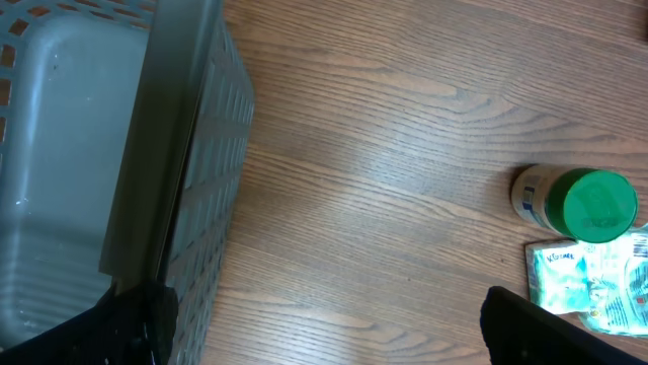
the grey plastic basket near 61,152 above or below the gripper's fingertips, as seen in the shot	above
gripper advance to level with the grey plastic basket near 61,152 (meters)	0.263
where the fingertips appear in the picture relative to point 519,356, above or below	above
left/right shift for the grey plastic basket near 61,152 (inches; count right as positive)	-11.4
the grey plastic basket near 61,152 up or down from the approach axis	down
